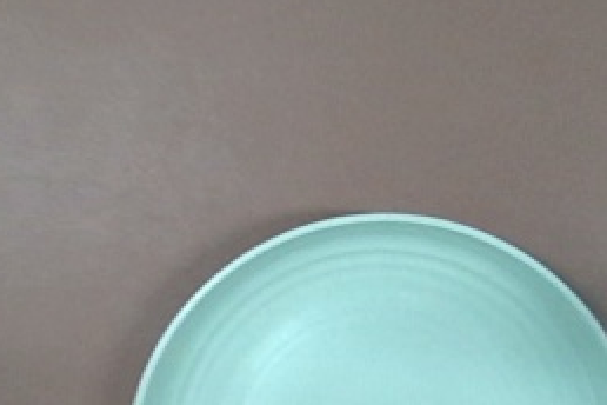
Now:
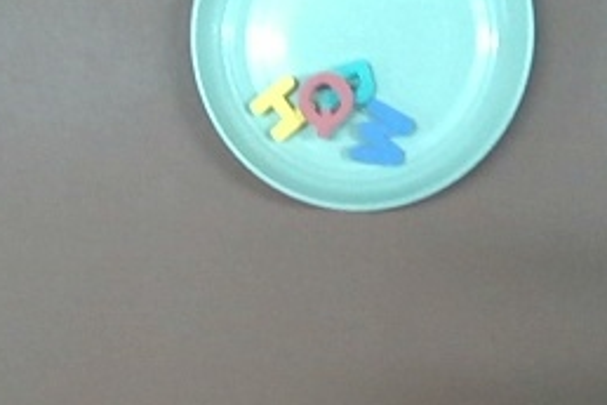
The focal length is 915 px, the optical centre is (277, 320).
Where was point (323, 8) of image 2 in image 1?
[332, 401]
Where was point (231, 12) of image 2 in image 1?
[196, 392]
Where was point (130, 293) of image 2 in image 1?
out of view
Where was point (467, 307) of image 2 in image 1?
out of view
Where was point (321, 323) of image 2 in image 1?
out of view
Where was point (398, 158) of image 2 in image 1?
out of view
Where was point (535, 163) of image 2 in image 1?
out of view
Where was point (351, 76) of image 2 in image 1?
out of view
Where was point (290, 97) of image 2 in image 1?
out of view
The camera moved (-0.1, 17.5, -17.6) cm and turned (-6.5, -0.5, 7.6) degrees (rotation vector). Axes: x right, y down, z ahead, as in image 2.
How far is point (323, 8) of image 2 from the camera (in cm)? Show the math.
Same point in image 1: (332, 401)
Lens distortion: small
With the camera's turn undone = (332, 401) rotated by (6.5, 0.5, -7.6) degrees = (343, 289)
Shift in y = 289 - 8 = 281 px
Pixels from centre = 289 - 320 = -31 px
Depth = (focal length * move down - pixels from centre * move ahead) / shift = (915 * 17.5 - (-31) * (-17.6)) / 281 = (16012.5 - 545.6) / 281 = 15466.9 / 281 = 55.0 cm
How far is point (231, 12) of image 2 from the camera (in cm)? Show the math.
Same point in image 1: (196, 392)
Lens distortion: small
With the camera's turn undone = (196, 392) rotated by (6.5, 0.5, -7.6) degrees = (208, 298)
Shift in y = 298 - 12 = 286 px
Pixels from centre = 298 - 320 = -22 px
Depth = (focal length * move down - pixels from centre * move ahead) / shift = (915 * 17.5 - (-22) * (-17.6)) / 286 = (16012.5 - 387.2) / 286 = 15625.3 / 286 = 54.6 cm
